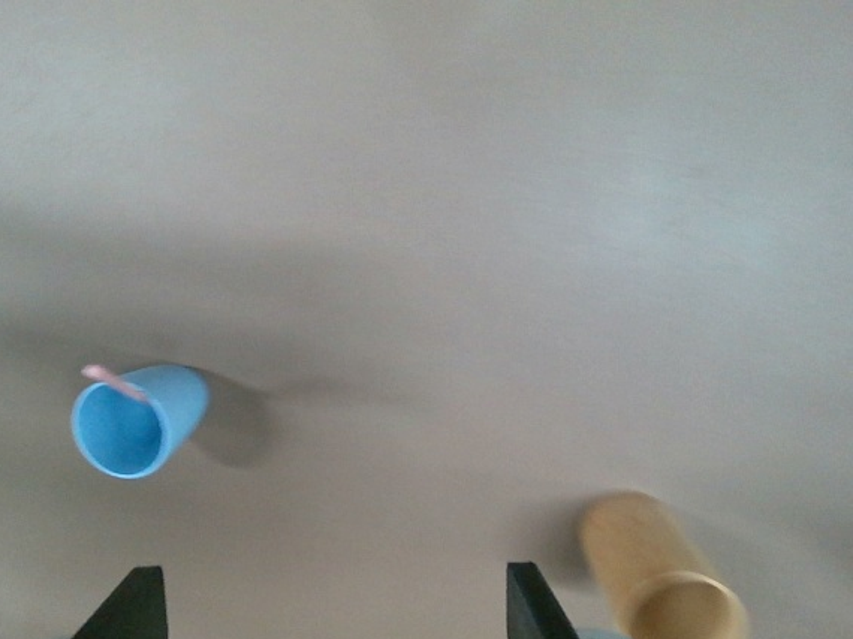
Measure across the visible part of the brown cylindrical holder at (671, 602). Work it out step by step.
Actual span ≈ 8.1 cm
Edge pixels: (615, 620), (700, 552)
Span in the image = √((700 − 615)² + (620 − 552)²) = 109 px
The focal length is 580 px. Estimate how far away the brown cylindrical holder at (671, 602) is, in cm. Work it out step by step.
Depth = focal length × actual span ÷ span in the image = 580 × 8.1 ÷ 109 = 43.1 cm
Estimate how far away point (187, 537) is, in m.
0.57
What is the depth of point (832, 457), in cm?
47.0
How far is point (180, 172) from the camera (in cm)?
48.1
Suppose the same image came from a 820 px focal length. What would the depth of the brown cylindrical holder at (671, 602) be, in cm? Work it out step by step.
Depth = focal length × actual span ÷ span in the image = 820 × 8.1 ÷ 109 = 60.9 cm
